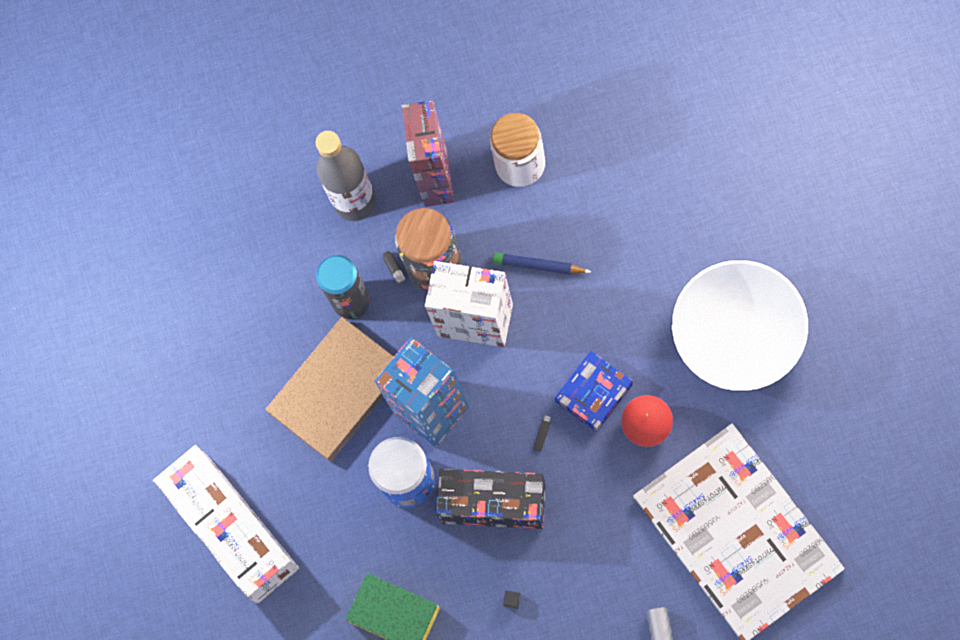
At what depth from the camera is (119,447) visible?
2544mm

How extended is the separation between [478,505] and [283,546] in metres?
0.277

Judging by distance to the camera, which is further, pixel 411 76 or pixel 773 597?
pixel 411 76

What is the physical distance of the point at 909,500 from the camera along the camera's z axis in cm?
243.5

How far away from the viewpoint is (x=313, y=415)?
8.217 ft

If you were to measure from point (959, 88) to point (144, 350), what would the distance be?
117.0 cm

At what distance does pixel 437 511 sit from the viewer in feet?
7.907

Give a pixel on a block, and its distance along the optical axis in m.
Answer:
(511,599), 2.426 m

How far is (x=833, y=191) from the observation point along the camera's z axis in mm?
2552

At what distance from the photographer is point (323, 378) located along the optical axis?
8.257 ft

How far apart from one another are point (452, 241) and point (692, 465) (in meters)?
0.428

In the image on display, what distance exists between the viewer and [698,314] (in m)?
2.510

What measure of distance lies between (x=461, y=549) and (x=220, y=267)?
1.697ft

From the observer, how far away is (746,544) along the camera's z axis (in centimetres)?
242.3

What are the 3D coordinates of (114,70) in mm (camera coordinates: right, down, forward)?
(-522, -356, 2691)

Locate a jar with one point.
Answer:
[517, 149]

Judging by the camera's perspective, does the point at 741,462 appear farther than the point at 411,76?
No

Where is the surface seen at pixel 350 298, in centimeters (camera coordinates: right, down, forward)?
(-17.0, -2.8, 247.2)
